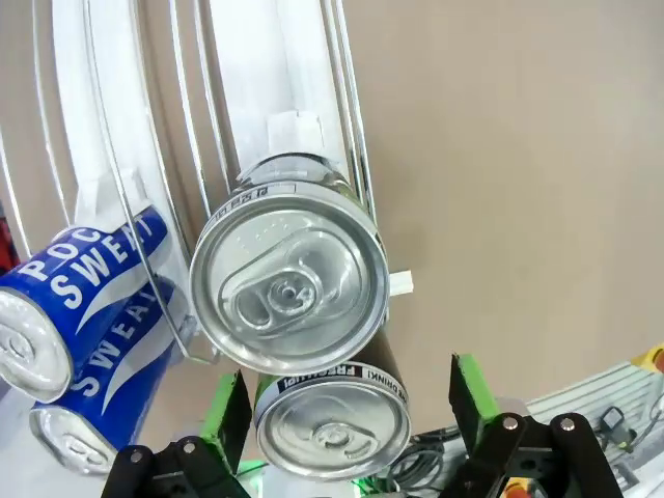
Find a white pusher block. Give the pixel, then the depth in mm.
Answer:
(296, 134), 216 mm

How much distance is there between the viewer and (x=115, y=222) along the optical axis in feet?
0.573

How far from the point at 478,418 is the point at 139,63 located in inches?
9.98

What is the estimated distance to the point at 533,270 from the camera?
0.899 ft

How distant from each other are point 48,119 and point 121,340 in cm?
17.2

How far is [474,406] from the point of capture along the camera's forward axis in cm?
10.7

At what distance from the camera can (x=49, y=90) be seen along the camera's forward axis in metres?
0.184

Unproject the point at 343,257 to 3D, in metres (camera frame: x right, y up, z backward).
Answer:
(0.001, 0.003, -0.105)

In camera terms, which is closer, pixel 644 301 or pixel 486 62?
pixel 486 62

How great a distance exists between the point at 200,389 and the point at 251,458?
94 mm

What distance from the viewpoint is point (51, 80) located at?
181 mm

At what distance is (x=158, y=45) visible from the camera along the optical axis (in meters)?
0.186

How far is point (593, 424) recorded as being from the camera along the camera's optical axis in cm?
58.7

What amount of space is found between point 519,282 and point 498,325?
40 millimetres

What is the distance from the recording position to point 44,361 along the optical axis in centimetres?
10.7

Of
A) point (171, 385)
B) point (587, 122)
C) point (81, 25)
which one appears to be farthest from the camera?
point (171, 385)

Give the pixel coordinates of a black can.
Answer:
(333, 431)

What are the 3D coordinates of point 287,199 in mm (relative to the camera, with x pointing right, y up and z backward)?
(-14, 19, -102)

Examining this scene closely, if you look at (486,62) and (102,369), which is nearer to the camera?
(102,369)
